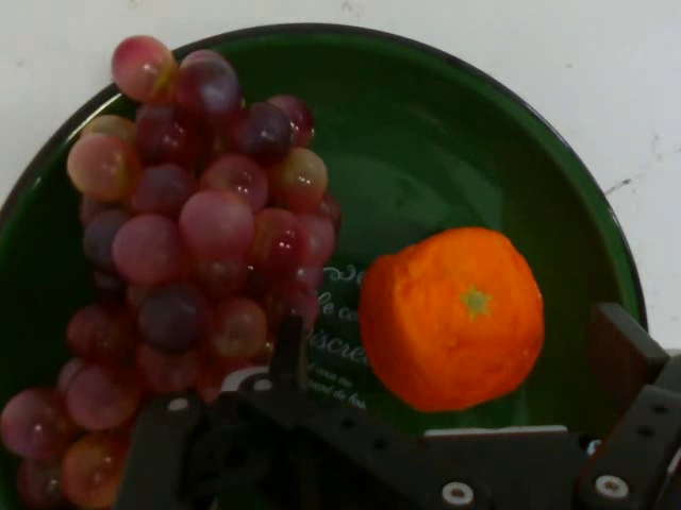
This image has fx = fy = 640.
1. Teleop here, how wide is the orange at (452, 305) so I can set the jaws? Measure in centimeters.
Just about 6.2 centimeters.
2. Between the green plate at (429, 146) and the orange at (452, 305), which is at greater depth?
It would be the green plate.
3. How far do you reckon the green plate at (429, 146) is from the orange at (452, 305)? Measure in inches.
Looks like 3.2 inches.
